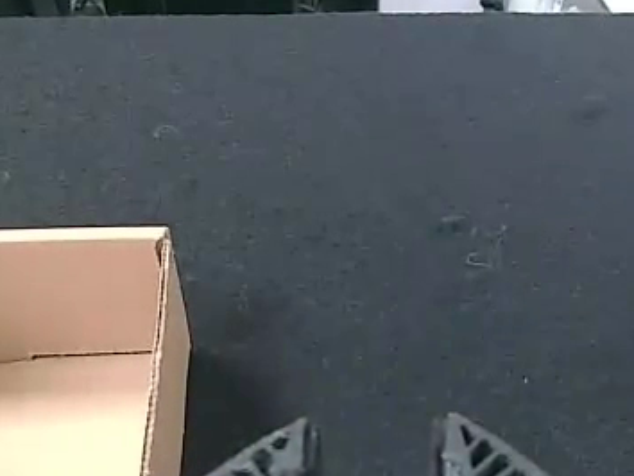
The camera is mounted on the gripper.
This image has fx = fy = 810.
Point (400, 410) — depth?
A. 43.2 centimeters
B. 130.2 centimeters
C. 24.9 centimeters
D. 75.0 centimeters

C.

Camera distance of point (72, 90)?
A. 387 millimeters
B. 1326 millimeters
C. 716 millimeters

A.

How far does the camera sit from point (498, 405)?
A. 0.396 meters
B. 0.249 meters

B.

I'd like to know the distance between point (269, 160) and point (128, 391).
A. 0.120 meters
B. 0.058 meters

A.

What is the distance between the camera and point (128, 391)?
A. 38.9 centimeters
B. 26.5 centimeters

B.

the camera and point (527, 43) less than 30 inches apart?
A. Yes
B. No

A.

